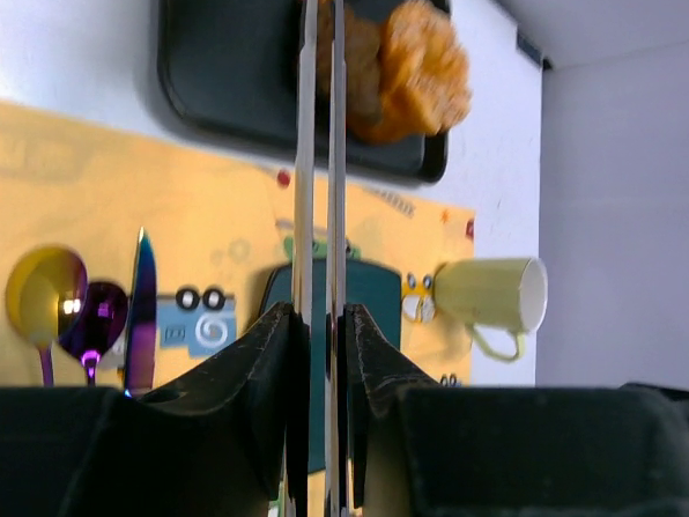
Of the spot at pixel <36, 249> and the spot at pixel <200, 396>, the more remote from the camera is the spot at pixel <36, 249>.
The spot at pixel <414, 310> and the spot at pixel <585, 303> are 450 millimeters apart.
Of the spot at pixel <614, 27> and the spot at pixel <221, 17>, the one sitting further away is the spot at pixel <614, 27>.
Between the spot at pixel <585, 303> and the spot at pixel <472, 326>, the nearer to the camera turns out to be the spot at pixel <472, 326>.
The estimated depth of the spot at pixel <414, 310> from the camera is 522 millimeters.
